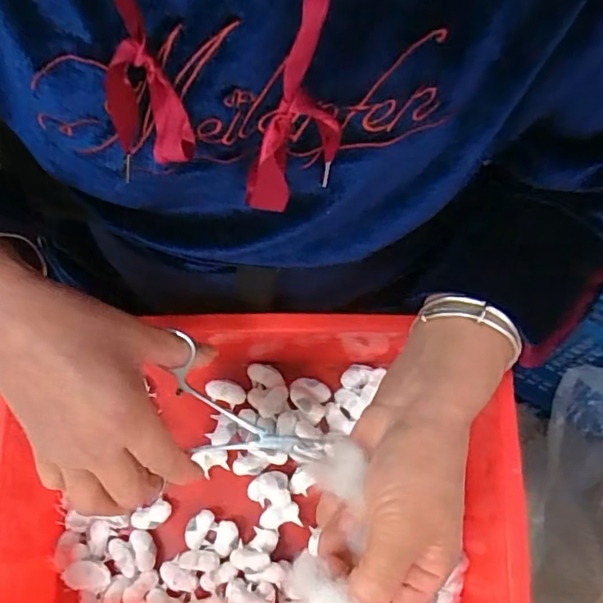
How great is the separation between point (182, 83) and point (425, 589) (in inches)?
11.06

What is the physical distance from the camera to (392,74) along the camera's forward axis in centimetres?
25.8

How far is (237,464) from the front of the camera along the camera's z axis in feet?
1.440

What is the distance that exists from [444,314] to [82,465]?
8.90 inches

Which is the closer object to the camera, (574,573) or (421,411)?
(421,411)

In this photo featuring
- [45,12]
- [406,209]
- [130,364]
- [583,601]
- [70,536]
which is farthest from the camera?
[583,601]

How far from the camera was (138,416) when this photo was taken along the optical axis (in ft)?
0.908

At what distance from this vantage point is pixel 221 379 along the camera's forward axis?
0.458 metres

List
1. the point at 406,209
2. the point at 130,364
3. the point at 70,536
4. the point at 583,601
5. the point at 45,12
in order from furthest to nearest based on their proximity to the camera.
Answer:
the point at 583,601
the point at 70,536
the point at 406,209
the point at 130,364
the point at 45,12

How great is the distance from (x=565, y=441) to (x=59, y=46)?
599 millimetres

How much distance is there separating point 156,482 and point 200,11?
9.49 inches

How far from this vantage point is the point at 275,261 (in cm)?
36.8

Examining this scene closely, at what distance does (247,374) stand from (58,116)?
0.816ft

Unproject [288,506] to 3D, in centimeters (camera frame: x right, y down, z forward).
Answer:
(-1.0, 16.6, 42.2)

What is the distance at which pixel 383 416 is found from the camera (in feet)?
0.985

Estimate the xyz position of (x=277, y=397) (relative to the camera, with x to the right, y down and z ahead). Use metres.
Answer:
(-0.021, 0.081, 0.446)

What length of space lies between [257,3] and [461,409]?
215 millimetres

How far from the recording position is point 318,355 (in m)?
0.469

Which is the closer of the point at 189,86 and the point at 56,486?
the point at 189,86

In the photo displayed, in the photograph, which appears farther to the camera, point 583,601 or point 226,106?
point 583,601

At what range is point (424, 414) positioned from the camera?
0.949 ft

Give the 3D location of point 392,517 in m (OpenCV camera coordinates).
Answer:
(0.045, 0.106, 0.261)

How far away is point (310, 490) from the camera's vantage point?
435mm
